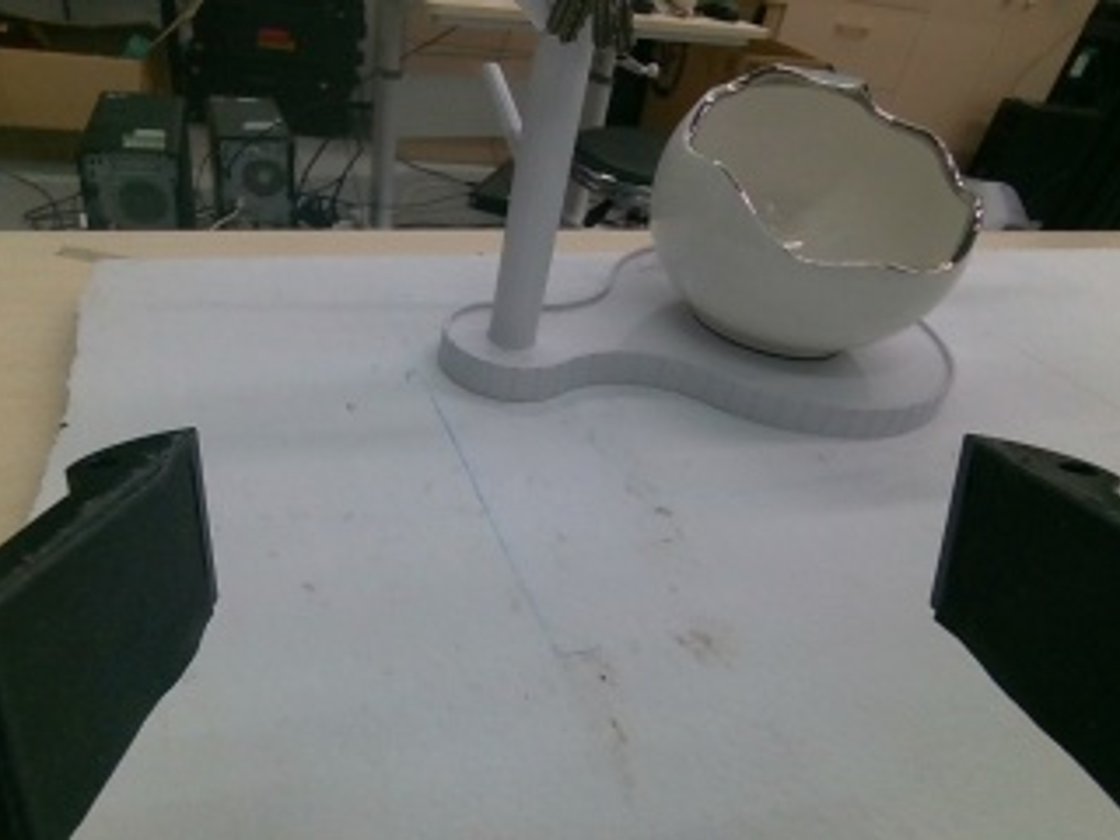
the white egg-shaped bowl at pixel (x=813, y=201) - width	123 mm
